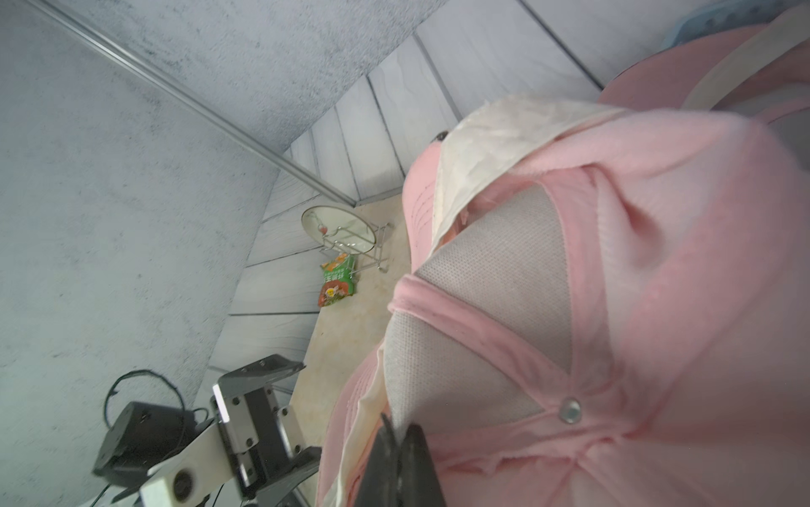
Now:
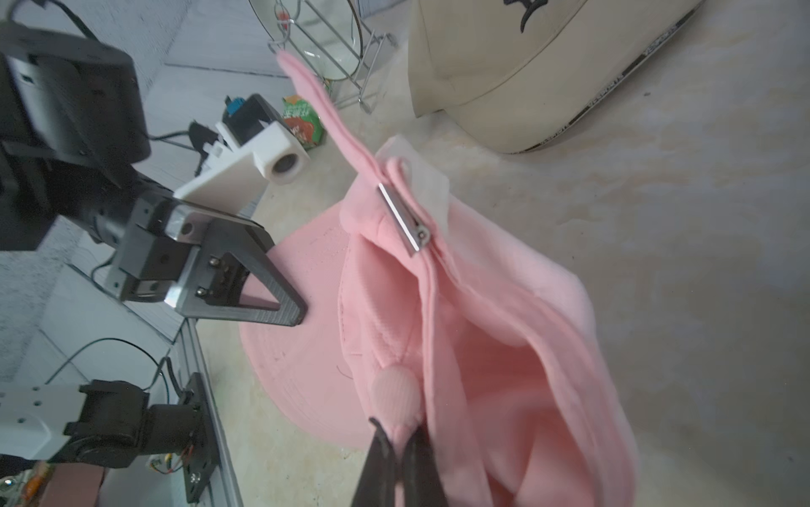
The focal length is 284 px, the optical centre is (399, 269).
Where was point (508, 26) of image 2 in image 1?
hidden
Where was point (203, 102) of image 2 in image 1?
[270, 280]
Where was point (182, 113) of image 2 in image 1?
[258, 291]
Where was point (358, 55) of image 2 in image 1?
[373, 242]
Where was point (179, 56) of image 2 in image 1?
[254, 258]
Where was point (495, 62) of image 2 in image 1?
hidden
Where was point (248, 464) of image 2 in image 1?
out of view
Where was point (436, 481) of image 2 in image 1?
on the gripper
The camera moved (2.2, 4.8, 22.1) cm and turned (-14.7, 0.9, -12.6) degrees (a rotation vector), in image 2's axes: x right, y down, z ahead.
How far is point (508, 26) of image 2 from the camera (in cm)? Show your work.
Same point in image 1: hidden, so can't triangulate
Depth by eye ≈ 21.7 cm
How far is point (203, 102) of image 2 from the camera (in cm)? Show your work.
Same point in image 1: (270, 280)
Lens distortion: small, but non-square pixels can throw off triangulation
Depth by eye ≈ 54.3 cm
